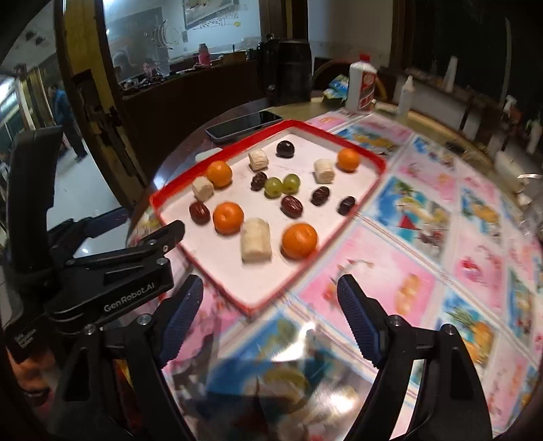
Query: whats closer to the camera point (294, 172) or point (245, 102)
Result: point (294, 172)
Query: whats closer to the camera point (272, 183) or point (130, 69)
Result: point (272, 183)
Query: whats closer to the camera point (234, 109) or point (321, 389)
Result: point (321, 389)
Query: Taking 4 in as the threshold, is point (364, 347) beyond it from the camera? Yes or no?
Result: No.
